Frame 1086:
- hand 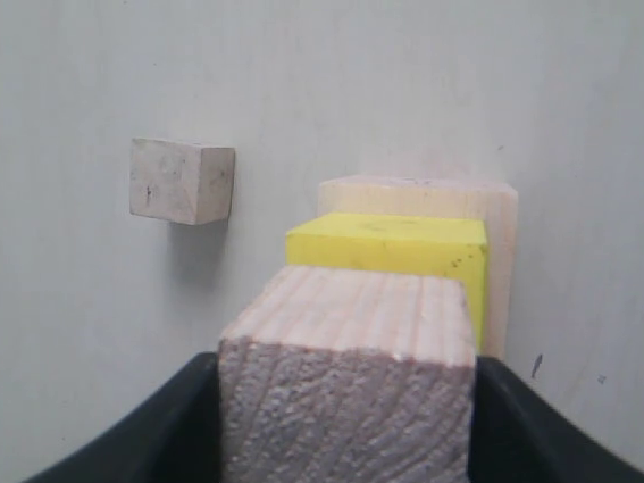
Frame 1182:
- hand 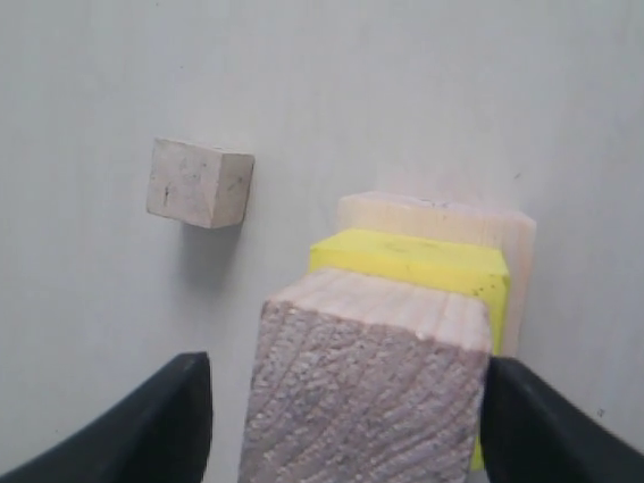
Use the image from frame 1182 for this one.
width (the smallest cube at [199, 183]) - 2.2in.
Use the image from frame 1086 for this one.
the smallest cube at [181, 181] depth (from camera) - 11.1in.
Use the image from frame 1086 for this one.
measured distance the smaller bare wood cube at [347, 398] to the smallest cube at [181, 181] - 8.2in.
